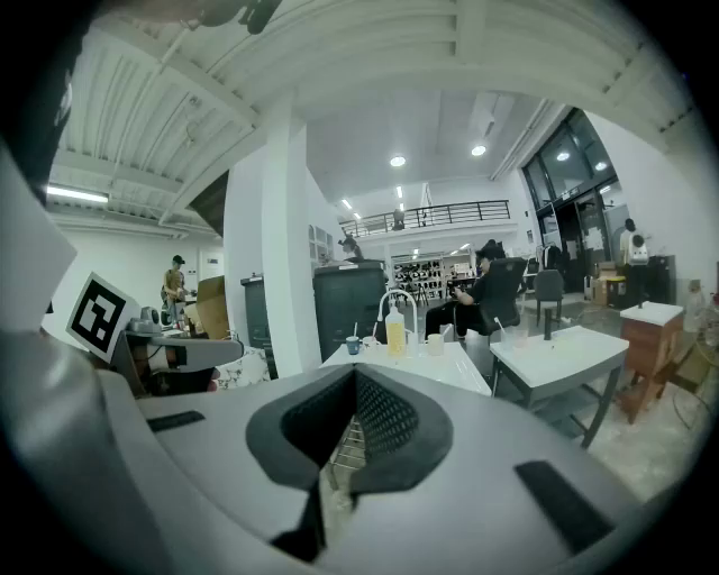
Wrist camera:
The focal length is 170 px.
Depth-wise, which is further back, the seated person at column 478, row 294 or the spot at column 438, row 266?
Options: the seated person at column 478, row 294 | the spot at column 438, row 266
the spot at column 438, row 266
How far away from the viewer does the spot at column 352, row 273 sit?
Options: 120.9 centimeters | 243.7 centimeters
120.9 centimeters
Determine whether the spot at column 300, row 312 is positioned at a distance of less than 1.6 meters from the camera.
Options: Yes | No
Yes
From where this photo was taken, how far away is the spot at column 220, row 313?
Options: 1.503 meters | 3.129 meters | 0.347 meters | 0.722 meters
1.503 meters
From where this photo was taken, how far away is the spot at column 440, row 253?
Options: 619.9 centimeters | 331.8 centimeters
619.9 centimeters
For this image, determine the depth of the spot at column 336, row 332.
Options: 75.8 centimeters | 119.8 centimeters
119.8 centimeters
